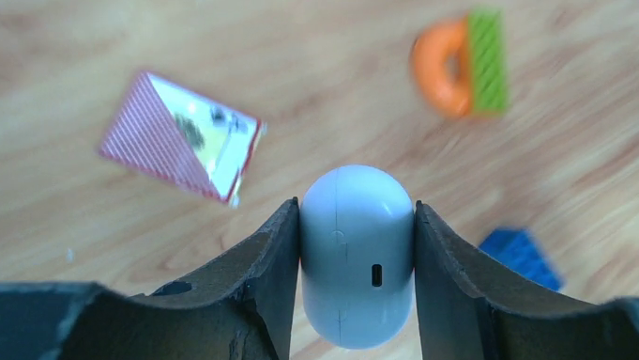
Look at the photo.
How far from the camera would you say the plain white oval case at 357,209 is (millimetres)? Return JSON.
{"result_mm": 126}
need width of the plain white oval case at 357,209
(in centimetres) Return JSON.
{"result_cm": 3.6}
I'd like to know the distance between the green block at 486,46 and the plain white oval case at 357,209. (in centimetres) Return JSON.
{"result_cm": 29.7}
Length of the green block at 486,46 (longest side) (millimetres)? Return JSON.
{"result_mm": 97}
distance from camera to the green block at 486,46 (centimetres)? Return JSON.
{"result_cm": 37.1}
